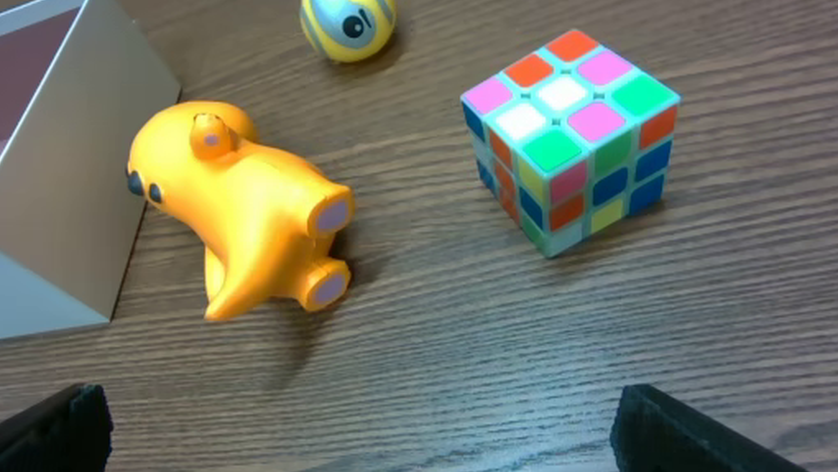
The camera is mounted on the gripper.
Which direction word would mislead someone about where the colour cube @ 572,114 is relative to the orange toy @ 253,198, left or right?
left

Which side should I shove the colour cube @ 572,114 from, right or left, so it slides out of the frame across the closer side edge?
left

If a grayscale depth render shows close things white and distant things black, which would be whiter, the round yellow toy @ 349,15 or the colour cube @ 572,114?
the colour cube

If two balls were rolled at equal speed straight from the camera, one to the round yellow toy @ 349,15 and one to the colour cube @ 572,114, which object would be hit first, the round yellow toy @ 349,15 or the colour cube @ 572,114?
the colour cube

